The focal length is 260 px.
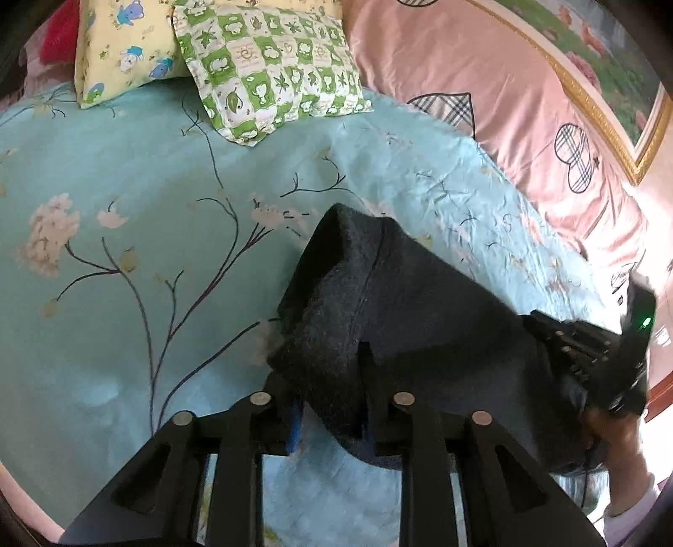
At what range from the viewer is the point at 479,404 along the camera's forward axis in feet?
0.498

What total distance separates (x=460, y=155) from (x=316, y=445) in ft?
1.901

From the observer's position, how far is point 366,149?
0.336 meters

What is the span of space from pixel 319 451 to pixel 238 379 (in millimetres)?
54

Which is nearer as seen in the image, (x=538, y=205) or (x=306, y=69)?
(x=306, y=69)

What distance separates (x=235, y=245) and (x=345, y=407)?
0.122 metres

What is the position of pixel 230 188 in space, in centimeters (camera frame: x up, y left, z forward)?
(7.6, 8.2, 19.1)

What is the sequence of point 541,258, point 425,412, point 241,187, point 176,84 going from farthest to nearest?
point 541,258
point 176,84
point 241,187
point 425,412

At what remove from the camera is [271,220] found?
18.6 centimetres

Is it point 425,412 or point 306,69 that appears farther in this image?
point 306,69

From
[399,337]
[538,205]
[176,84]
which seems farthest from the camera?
[538,205]

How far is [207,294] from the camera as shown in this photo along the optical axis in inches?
5.30

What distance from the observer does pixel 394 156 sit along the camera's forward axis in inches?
14.12

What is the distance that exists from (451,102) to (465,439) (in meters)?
0.644

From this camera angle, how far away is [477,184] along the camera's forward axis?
44.1cm

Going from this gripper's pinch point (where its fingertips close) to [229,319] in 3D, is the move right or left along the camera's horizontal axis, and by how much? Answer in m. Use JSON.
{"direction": "left", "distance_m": 0.055}

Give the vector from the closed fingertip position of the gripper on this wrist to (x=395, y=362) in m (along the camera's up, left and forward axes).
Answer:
(-0.014, -0.039, 0.015)

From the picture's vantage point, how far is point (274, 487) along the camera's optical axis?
89 mm

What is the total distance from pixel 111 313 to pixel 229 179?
0.475 ft

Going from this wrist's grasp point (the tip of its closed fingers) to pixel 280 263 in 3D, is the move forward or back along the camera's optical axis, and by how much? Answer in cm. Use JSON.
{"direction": "forward", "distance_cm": 3.6}

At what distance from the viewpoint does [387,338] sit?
0.478 feet

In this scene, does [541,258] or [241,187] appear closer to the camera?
[241,187]

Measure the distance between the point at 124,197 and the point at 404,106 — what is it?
1.816 ft

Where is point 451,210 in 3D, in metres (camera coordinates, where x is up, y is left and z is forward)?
(0.100, -0.169, 0.324)

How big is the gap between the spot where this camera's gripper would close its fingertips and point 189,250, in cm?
10.5

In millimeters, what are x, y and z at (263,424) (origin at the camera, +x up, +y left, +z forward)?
(-45, 22, 71)

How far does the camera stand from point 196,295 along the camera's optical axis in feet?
0.430
